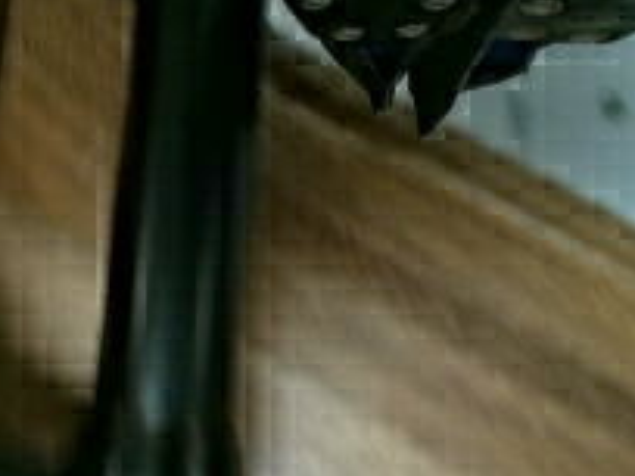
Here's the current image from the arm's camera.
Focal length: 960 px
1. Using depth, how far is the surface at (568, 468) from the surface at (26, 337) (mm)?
Roughly 119 mm.
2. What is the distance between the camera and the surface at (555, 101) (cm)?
Its depth is about 24.2 cm.
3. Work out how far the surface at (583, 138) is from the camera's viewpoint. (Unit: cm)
Around 24.1 cm.
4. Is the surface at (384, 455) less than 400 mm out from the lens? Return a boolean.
true
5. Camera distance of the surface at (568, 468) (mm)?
That's 207 mm.
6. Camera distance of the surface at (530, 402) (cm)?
It's about 20.9 cm away.
